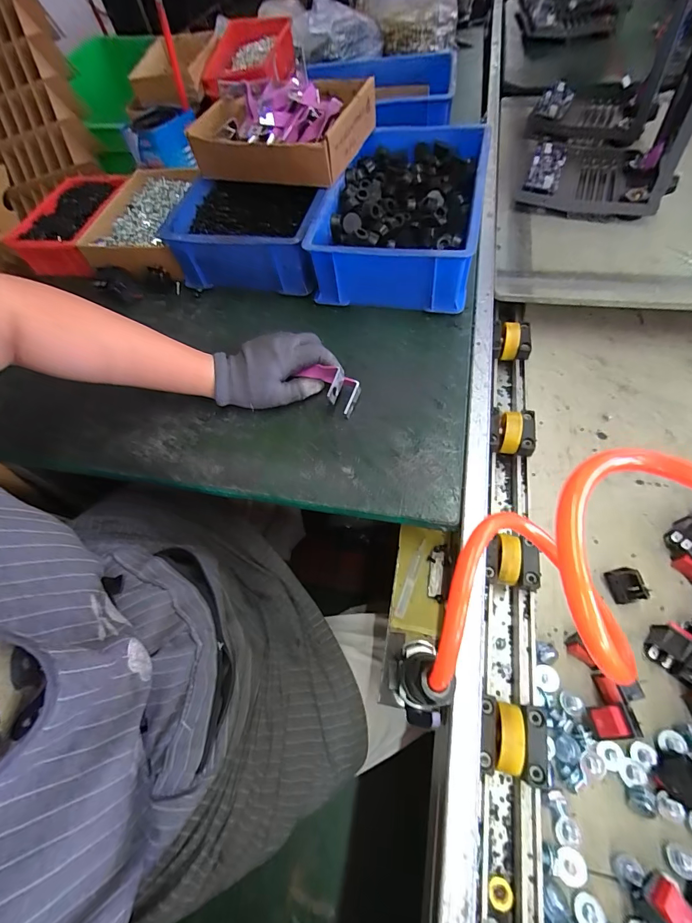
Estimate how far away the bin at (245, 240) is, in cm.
54.5
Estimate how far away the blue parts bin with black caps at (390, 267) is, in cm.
53.3
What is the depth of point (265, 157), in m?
0.51
